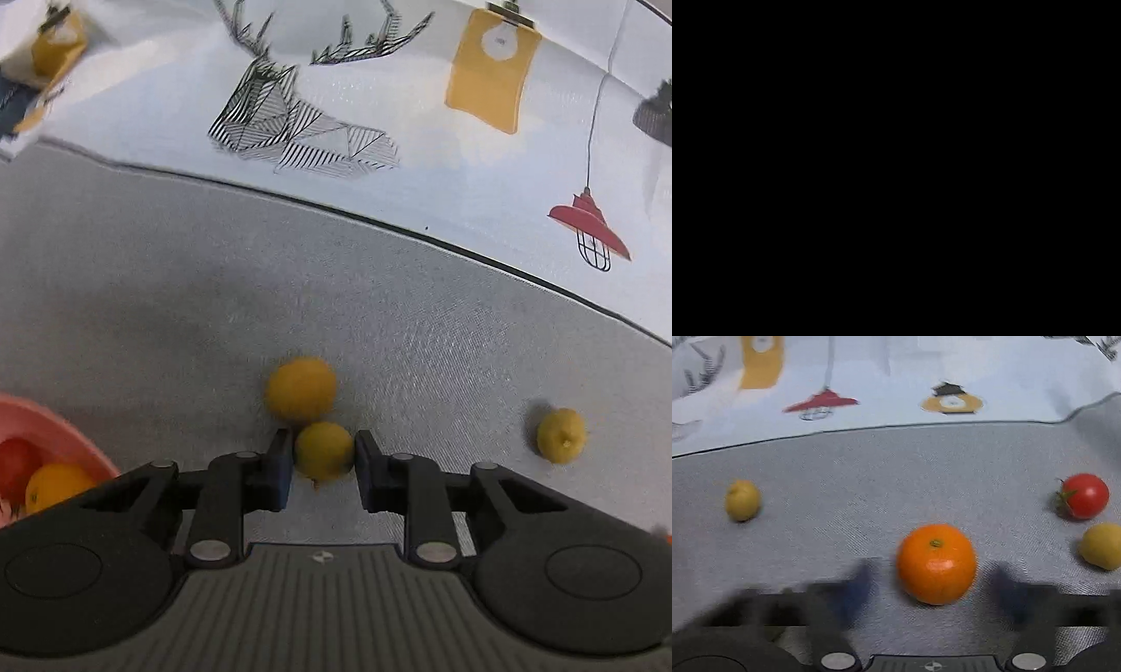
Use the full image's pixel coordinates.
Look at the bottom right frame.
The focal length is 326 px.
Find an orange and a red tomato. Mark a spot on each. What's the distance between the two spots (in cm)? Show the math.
Orange: pixel (935, 564), depth ~ 13.9 cm
Red tomato: pixel (1085, 495), depth ~ 18.4 cm
Difference in the image plane ~ 9.7 cm
Depth difference = 18.4 - 13.9 = 4.5 cm
Distance = sqrt(difference in the image plane**2 + depth difference**2) = sqrt(9.7**2 + 4.5**2) = 10.7 cm
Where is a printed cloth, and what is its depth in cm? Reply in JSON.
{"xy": [937, 345], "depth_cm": 38.0}
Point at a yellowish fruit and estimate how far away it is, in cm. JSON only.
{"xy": [1106, 546], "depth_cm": 15.9}
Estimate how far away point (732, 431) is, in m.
0.29
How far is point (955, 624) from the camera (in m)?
0.14
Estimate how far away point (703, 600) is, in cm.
14.1
